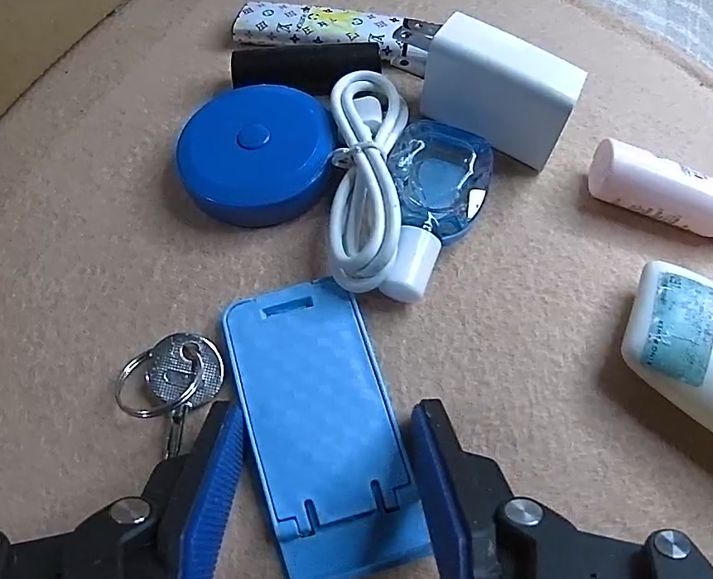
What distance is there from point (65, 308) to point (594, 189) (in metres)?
0.171

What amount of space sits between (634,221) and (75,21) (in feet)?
0.772

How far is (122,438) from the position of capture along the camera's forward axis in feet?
0.404

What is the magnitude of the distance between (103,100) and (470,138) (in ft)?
0.454

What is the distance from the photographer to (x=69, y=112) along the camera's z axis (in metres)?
0.170

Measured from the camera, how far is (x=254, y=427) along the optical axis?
122 millimetres

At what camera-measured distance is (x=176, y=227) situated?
14.9 centimetres

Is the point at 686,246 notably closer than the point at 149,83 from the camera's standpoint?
Yes

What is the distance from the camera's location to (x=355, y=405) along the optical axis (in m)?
0.125

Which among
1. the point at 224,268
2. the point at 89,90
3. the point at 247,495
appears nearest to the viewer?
the point at 247,495

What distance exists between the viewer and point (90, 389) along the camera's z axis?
128 millimetres

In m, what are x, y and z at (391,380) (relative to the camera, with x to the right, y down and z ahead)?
(0.009, 0.024, 0.132)

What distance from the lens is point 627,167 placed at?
140 mm

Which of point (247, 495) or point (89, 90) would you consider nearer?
point (247, 495)

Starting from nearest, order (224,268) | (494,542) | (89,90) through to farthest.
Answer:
1. (494,542)
2. (224,268)
3. (89,90)

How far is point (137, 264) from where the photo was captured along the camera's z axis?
14.4cm

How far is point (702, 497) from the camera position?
0.117 m

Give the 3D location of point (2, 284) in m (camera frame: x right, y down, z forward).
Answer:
(-0.117, -0.001, 0.140)

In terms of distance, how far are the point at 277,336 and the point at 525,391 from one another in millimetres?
68

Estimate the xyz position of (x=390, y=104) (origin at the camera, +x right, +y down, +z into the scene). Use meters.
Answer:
(0.011, -0.058, 0.153)

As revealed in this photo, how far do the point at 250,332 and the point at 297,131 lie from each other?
0.202 ft

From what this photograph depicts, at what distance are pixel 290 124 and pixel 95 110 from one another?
85 mm

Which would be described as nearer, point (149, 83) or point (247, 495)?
point (247, 495)
